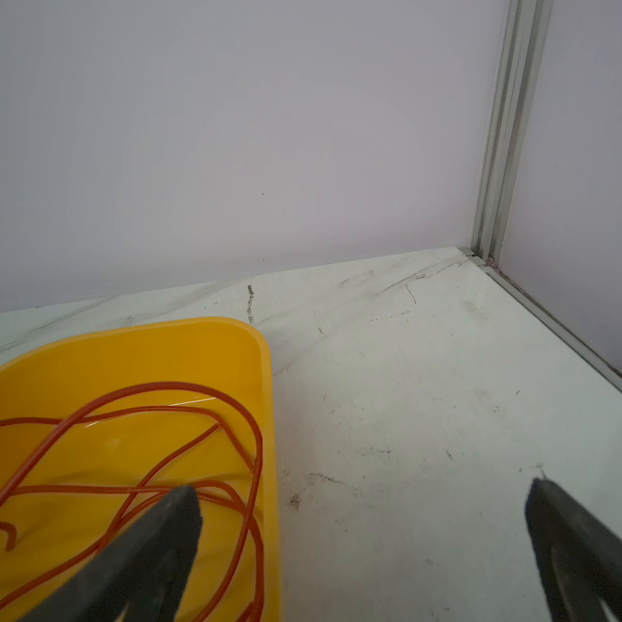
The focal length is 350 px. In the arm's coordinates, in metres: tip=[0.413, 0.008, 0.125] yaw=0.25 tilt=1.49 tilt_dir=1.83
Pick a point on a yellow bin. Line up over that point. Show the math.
Yellow bin: at (266, 377)
Spot straight below the gripper: below the picture
Gap right in the picture: about -0.051 m
Gap up in the picture: about 0.091 m
Picture right, in the arm's axes = (cos(yaw), sin(yaw)) = (cos(0.25), sin(0.25)) = (0.969, 0.247)
Picture up, in the arm's axes = (-sin(yaw), cos(yaw)) = (-0.247, 0.969)
Move = gap right * picture right + gap up * picture up = -0.051 * (0.969, 0.247) + 0.091 * (-0.247, 0.969) = (-0.072, 0.076) m
New position = tip + move = (0.413, 0.008) + (-0.072, 0.076) = (0.341, 0.084) m
Length of the move = sqrt((-0.072)^2 + 0.076^2) = 0.105 m
Lined up already (within 0.02 m)? 0.105 >= 0.02, so no
